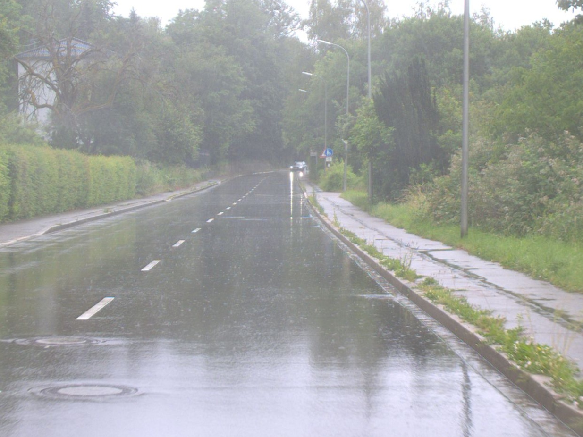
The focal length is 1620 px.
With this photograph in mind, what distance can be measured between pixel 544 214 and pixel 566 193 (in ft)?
2.15

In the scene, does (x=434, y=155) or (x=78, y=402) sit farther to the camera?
(x=434, y=155)

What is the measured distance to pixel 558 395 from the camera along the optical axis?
10.7 m

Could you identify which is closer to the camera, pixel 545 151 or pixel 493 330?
pixel 493 330

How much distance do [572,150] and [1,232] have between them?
50.4ft

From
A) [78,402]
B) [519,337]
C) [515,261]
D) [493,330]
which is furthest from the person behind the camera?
[515,261]

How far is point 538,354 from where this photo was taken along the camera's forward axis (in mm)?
12101

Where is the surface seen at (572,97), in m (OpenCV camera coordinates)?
(5.77, -2.46, 33.36)

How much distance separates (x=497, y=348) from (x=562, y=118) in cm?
1950

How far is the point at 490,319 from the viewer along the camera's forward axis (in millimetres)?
15249

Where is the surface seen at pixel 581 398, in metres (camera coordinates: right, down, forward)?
(1.86, 1.15, 10.41)

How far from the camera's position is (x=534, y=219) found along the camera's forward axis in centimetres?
3139

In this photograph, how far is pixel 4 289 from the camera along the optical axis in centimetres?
4452

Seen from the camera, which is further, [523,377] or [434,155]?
[434,155]

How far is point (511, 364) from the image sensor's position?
12823mm

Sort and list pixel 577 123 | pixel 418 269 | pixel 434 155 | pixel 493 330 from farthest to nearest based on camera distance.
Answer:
pixel 434 155 → pixel 577 123 → pixel 418 269 → pixel 493 330

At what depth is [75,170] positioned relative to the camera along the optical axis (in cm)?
5766

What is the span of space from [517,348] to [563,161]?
18947 millimetres

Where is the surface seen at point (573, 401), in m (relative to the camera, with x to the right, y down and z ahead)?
(1.80, 1.16, 10.34)

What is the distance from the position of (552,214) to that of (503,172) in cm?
595

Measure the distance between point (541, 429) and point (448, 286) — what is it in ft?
28.2

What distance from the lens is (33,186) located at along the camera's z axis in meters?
48.0

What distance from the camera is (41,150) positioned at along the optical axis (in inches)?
2018
